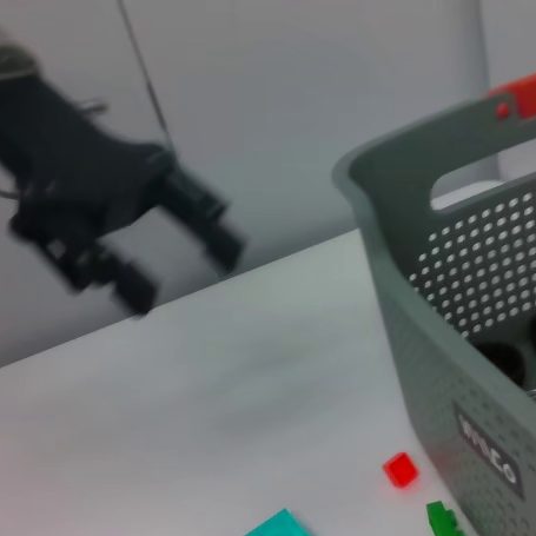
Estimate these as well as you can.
Width across the red block seen at (401, 469), please. (in centimetres) 1.8 centimeters
